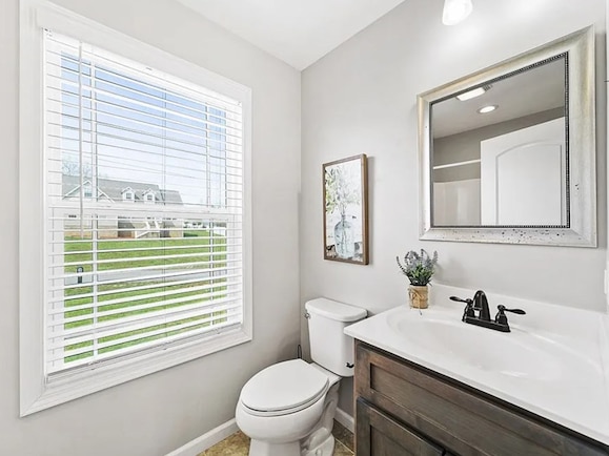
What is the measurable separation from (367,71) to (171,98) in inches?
44.5

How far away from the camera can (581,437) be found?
665 millimetres

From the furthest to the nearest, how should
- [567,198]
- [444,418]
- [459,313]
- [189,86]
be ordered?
[189,86], [459,313], [567,198], [444,418]

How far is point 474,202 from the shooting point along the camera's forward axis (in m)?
1.29

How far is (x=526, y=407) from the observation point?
722mm

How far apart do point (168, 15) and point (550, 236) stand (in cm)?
203

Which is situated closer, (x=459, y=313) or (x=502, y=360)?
(x=502, y=360)

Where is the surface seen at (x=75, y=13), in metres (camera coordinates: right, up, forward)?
(-0.97, 0.91, 1.16)

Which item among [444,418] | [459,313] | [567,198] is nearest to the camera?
[444,418]

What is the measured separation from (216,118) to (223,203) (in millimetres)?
513

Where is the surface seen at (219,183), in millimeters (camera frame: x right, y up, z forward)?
(-527, 275, 1718)

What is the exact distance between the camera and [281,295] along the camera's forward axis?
6.61ft

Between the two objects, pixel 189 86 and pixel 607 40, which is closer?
pixel 607 40

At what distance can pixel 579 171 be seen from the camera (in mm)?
1031

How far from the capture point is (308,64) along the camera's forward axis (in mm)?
2048

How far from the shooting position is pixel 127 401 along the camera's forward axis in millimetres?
1314

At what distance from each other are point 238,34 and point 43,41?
1.01 m

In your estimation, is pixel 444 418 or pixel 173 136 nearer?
pixel 444 418

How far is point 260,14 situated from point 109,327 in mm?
1819

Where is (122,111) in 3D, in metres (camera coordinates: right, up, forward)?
(-0.88, 0.56, 1.33)

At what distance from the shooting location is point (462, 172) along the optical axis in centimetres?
132

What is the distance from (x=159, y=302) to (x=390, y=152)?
1478 mm

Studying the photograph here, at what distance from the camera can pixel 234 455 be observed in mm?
1559
